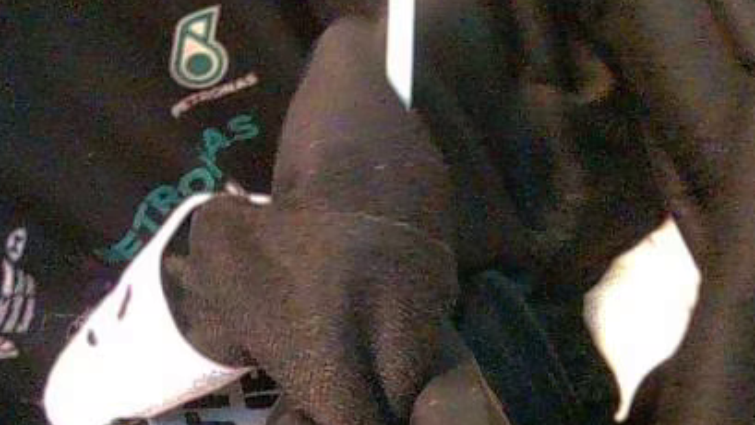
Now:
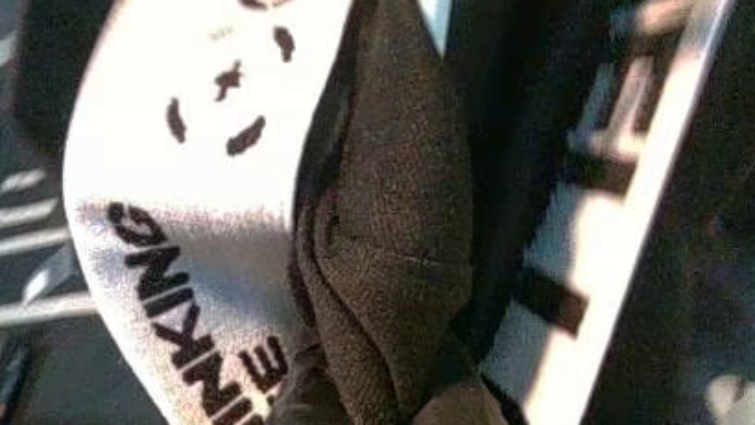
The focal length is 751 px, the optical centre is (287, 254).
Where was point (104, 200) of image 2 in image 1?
out of view
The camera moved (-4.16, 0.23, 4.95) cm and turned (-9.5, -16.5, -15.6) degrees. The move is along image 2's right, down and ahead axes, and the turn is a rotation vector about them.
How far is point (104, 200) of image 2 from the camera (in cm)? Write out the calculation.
Match in image 1: out of view, so can't triangulate
Depth ~ 12.4 cm
